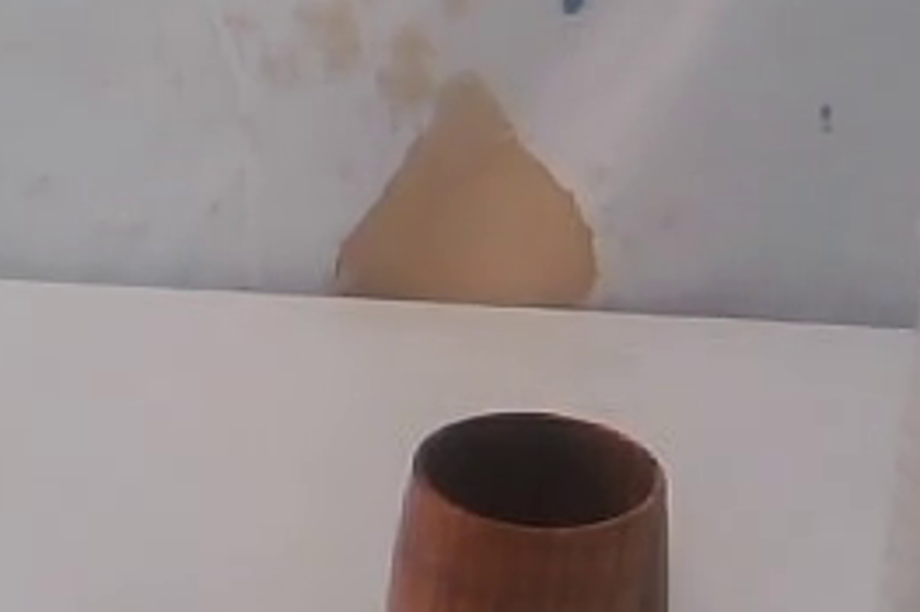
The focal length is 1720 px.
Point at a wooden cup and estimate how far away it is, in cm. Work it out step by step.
Position in the image: (498, 550)
Opposite edges: (403, 519), (665, 564)
Span in pixels = √((665 - 403)² + (564 - 519)²) = 266 px
Physical span ≈ 6.8 cm
Depth = focal length · physical span / span in pixels = 1720 · 6.8 / 266 = 44.0 cm
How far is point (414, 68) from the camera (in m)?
0.724
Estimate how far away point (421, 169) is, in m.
0.741
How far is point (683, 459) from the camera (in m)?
0.632
